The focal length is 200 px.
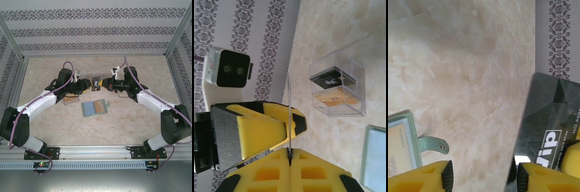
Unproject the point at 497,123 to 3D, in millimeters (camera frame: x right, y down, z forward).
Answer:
(32, 65, 460)

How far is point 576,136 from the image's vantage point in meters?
0.117

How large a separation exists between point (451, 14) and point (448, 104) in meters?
0.150

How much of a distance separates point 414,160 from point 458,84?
14.5 centimetres

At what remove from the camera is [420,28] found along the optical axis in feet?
0.905

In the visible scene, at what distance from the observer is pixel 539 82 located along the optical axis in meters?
0.094

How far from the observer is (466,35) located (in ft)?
1.189

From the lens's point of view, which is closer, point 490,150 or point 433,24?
point 433,24

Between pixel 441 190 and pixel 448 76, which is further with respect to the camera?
pixel 448 76

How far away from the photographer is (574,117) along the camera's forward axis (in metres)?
0.111

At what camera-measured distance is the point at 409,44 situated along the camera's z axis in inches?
10.25

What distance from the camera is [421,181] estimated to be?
7.0 cm

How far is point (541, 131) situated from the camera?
0.327ft

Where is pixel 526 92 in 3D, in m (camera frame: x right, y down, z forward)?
(0.133, -0.011, 0.611)

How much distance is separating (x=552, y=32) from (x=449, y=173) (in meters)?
0.699

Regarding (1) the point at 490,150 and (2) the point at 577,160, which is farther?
(1) the point at 490,150

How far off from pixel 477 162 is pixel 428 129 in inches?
5.97

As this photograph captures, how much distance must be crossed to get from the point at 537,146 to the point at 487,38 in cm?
35.4

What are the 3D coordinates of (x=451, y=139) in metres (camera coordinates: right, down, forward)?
(-0.056, 0.074, 0.331)

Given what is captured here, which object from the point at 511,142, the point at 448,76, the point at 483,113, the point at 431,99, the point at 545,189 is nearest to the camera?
the point at 545,189

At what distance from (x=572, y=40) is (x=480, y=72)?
0.417 meters

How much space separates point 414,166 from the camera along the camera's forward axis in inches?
10.33

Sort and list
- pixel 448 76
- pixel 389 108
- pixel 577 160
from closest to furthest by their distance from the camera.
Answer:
pixel 577 160
pixel 389 108
pixel 448 76
